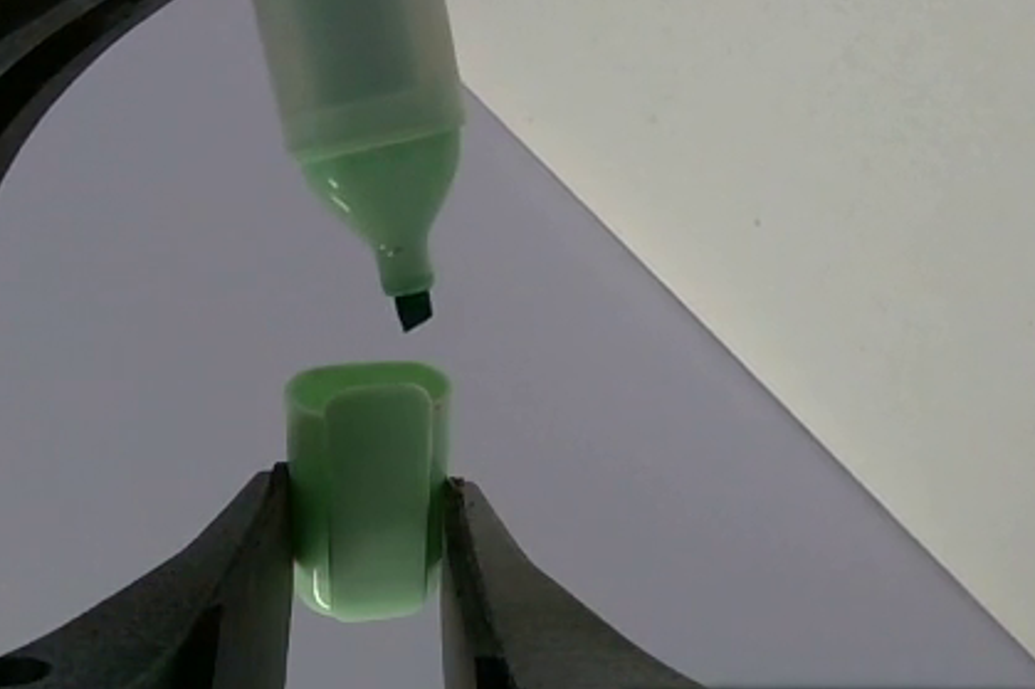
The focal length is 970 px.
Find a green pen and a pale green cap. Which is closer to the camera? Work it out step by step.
Green pen: pixel (359, 33), depth: about 11.6 cm
Pale green cap: pixel (366, 487), depth: about 13.7 cm
Comparison: 11.6 < 13.7
Closer: green pen
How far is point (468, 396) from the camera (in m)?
0.665
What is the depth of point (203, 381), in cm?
66.0
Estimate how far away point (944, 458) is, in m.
0.553
